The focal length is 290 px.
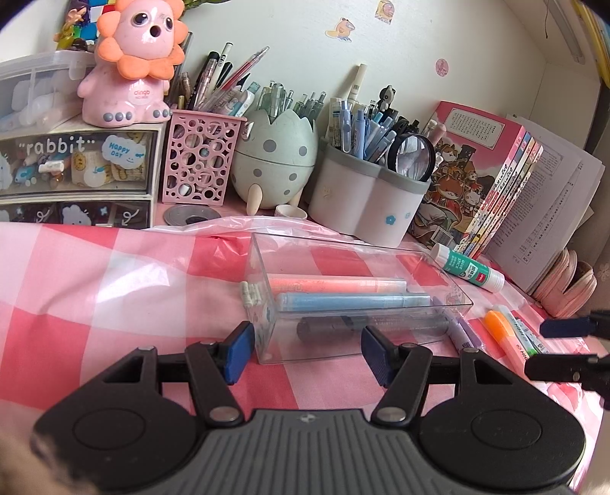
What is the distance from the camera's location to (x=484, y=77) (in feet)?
1.228

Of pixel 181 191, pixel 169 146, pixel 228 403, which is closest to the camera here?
pixel 228 403

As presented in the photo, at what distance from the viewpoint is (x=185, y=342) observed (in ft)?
0.474

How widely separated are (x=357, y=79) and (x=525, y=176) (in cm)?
28.8

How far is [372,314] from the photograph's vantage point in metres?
0.164

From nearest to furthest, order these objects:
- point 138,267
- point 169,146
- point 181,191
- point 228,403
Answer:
point 228,403 → point 138,267 → point 169,146 → point 181,191

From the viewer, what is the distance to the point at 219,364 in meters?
0.101

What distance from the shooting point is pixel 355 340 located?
6.72 inches

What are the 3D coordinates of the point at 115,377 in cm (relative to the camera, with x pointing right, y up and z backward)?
(-5.9, -3.4, -6.7)

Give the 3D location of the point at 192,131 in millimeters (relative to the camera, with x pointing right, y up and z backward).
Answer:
(-112, 129, -236)

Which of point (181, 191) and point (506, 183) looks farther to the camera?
point (506, 183)

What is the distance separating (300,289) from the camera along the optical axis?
0.649 feet

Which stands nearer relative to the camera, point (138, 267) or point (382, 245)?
point (138, 267)

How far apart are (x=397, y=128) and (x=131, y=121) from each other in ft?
0.867

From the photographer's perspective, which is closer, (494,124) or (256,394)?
(256,394)

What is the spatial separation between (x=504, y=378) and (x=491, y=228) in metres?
0.378

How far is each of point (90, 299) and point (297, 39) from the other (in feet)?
1.128

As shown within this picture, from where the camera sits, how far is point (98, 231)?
0.494ft

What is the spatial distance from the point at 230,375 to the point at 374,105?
30.4 cm

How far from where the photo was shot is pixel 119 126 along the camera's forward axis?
13.3 centimetres

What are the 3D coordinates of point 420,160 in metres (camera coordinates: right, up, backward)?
(0.131, 0.123, -0.298)

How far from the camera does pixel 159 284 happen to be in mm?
165

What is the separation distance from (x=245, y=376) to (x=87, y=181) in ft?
0.540
